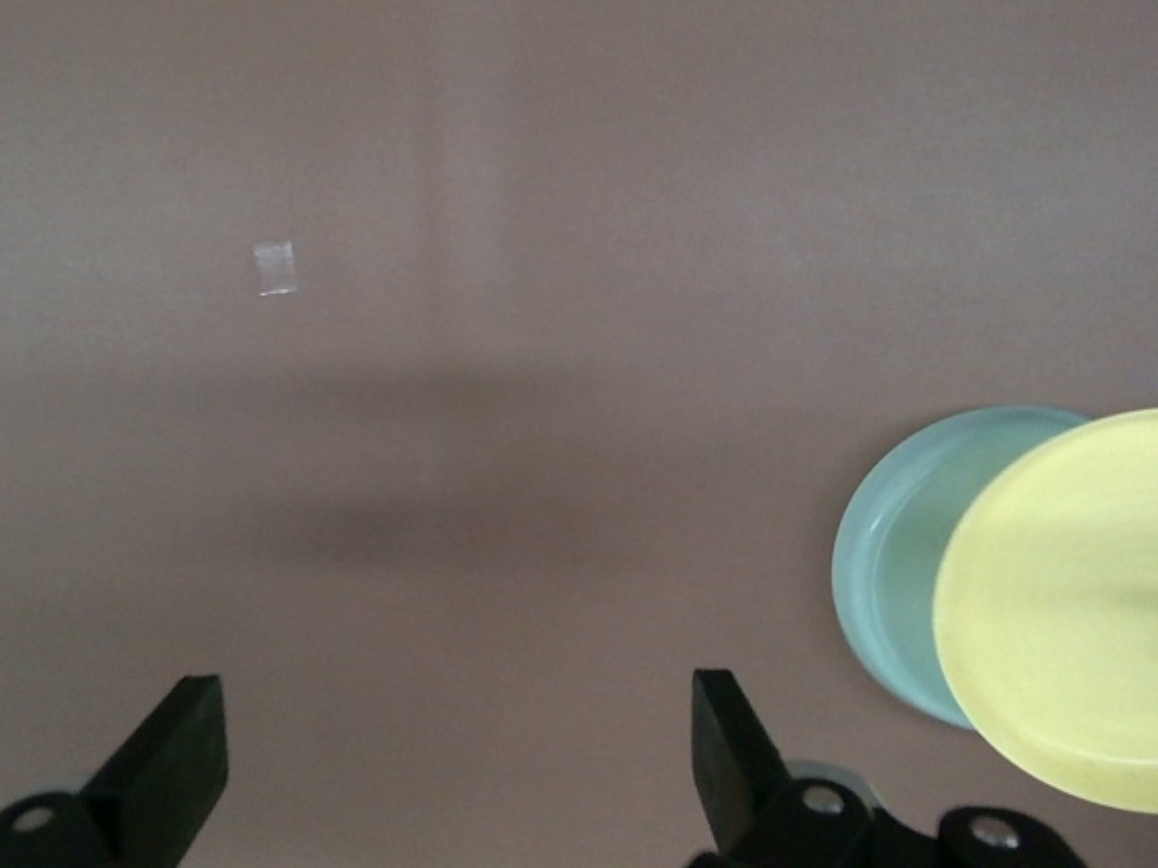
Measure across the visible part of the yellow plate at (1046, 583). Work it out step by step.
True size: about 14.7 cm
Edge pixels: (1045, 445), (1045, 781)
Size in pixels = 781 - 445 = 336 px
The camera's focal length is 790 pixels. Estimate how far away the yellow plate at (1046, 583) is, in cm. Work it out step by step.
Distance from the camera = focal length * true size / size in pixels = 790 * 14.7 / 336 = 34.6 cm
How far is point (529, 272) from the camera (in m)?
0.440
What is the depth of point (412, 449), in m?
0.461
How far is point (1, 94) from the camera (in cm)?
46.9
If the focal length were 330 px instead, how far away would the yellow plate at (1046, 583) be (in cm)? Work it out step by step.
Distance from the camera = focal length * true size / size in pixels = 330 * 14.7 / 336 = 14.4 cm
